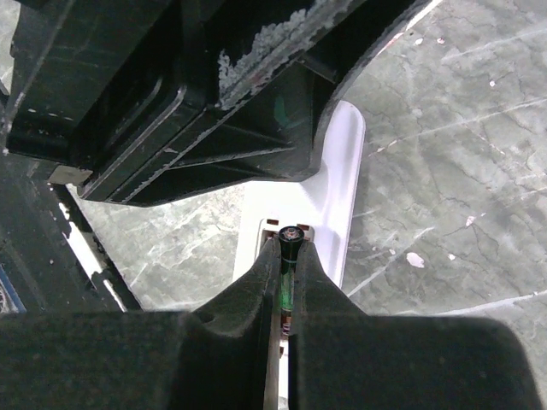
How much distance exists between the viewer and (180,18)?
6.7 cm

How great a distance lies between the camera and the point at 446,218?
0.155 meters

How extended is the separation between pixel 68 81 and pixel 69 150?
18mm

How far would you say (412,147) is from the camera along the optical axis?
15.9 centimetres

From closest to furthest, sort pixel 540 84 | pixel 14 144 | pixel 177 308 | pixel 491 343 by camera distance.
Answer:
pixel 491 343 → pixel 14 144 → pixel 540 84 → pixel 177 308

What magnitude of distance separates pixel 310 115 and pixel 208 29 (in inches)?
1.68

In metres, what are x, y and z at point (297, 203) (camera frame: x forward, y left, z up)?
(0.156, -0.011, 0.001)

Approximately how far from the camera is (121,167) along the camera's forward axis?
0.271ft

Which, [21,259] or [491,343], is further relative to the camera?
[21,259]

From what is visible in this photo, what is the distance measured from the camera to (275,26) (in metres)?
0.058

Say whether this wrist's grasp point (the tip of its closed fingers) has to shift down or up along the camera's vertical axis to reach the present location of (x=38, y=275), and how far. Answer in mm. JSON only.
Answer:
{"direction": "down", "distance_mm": 24}

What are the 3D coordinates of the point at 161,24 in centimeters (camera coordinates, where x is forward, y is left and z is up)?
(7.0, 2.0, 3.3)

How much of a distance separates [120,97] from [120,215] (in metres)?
0.148

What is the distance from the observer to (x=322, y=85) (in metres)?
0.085

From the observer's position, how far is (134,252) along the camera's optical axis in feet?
0.688

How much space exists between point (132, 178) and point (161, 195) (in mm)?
19

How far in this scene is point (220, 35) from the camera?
6.7 cm

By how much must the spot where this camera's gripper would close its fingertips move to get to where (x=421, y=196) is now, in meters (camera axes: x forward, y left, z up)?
(0.009, -0.057, 0.022)

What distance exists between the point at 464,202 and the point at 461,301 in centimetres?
4.3

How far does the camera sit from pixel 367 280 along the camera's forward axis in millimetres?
166

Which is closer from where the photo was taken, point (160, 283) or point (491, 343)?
point (491, 343)

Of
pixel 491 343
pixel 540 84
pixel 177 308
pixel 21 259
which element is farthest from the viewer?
pixel 21 259

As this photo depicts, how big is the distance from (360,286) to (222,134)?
10.4 cm

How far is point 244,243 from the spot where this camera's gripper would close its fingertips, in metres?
0.027

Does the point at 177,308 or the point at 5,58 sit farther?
the point at 5,58

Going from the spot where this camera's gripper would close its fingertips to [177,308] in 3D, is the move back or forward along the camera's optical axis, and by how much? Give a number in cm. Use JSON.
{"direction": "forward", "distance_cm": 5.2}

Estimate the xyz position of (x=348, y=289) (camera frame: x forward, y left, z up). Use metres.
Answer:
(0.170, -0.035, -0.039)
